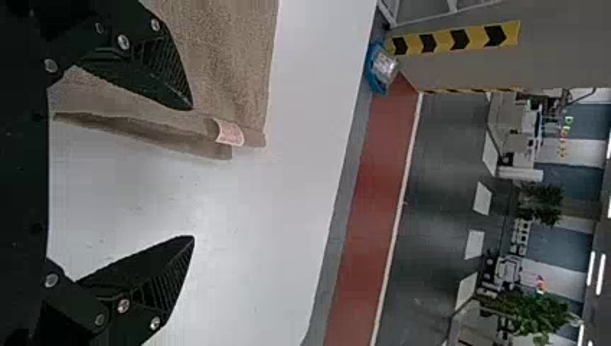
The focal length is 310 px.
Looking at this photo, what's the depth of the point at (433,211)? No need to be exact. 373 cm
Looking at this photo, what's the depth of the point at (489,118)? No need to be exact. 590 cm
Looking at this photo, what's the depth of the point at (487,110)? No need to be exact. 577 cm
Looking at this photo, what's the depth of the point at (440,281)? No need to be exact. 451 cm
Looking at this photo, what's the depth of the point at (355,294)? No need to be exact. 234 cm
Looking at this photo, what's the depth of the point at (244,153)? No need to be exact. 30 cm
